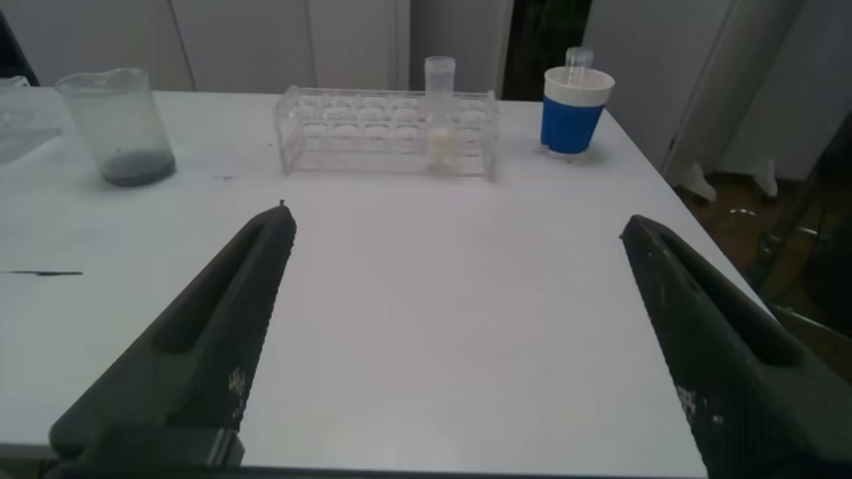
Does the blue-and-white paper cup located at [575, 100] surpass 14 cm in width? No.
